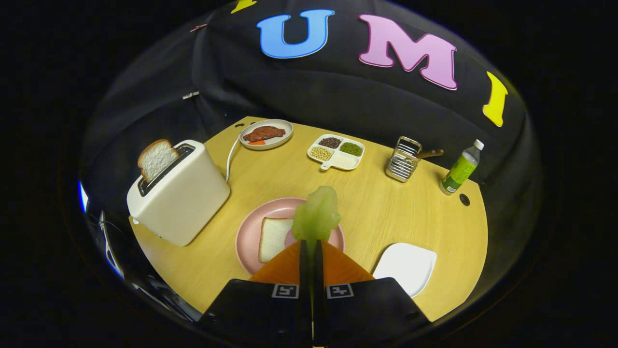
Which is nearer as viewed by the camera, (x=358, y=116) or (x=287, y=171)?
(x=287, y=171)

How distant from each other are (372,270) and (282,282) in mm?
249

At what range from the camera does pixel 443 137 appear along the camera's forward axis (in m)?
0.46

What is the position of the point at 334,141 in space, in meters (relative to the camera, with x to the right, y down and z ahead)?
(0.074, -0.155, 0.537)

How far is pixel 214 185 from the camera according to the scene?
300 mm

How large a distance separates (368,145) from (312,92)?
1.108 feet

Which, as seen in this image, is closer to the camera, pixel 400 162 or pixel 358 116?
pixel 400 162

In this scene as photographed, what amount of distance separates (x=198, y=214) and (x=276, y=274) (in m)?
0.29

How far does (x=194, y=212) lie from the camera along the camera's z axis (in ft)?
0.85

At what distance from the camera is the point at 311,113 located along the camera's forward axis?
644 millimetres

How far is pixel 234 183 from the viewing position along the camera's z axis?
40.2cm

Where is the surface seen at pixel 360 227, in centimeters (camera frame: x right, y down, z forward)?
(10.2, 11.6, 31.9)

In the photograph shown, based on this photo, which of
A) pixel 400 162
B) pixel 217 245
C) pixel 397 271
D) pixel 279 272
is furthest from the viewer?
pixel 400 162

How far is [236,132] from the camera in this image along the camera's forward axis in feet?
2.13

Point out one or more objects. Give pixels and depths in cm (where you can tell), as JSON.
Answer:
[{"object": "wooden table", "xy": [386, 213], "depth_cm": 34.5}, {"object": "green bottle", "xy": [460, 169]}, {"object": "pink plate", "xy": [248, 231], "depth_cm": 28.2}, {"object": "white toaster", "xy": [180, 193], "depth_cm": 21.8}, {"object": "metal rack", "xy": [403, 158], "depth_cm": 37.9}, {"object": "leafy greens", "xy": [316, 214]}]

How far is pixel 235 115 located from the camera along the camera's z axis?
2.676 ft

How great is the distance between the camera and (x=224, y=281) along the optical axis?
205 millimetres

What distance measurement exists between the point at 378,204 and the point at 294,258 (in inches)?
12.21
